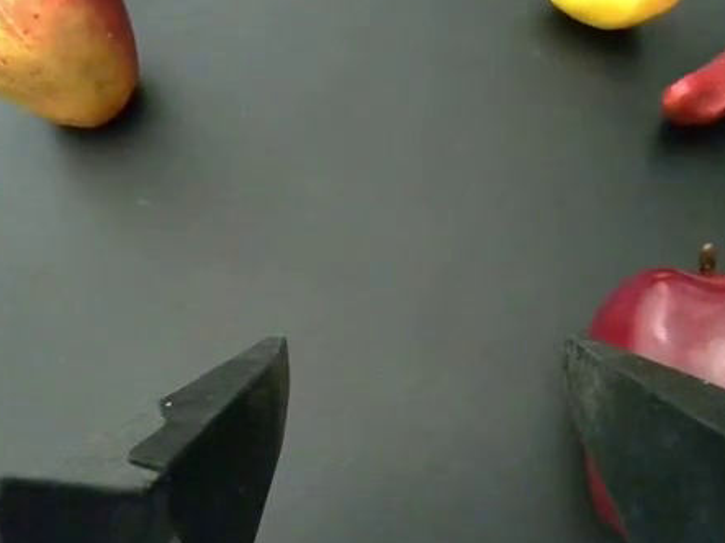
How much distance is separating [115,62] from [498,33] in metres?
0.188

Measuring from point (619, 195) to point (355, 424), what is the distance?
0.148 meters

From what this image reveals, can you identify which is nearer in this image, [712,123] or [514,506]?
[514,506]

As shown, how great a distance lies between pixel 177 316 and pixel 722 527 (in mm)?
192

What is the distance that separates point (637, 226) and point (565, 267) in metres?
0.038

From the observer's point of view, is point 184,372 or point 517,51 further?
point 517,51

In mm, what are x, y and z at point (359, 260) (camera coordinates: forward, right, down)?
(221, -1, -4)

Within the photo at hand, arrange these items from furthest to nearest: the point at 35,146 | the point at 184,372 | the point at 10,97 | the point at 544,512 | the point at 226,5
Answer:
the point at 226,5
the point at 35,146
the point at 10,97
the point at 184,372
the point at 544,512

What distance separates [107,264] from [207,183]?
0.181 ft

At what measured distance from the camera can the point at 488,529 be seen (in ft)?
0.565

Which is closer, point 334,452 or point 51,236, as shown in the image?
point 334,452

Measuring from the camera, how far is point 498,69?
0.264m

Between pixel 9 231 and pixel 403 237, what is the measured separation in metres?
0.176

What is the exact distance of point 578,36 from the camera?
0.271 m

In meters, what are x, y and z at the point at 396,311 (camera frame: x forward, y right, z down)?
(0.209, 0.014, 0.016)

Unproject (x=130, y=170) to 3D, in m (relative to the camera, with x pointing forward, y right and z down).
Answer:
(0.250, -0.109, -0.047)

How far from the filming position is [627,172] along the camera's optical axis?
23.2cm

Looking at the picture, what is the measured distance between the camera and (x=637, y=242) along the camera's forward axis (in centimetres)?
21.6

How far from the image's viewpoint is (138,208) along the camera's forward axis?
0.240 meters

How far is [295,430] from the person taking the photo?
0.191 m

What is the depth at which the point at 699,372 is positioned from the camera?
130 mm

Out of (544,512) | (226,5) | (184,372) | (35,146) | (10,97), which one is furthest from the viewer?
(226,5)

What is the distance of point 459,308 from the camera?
20.8 cm
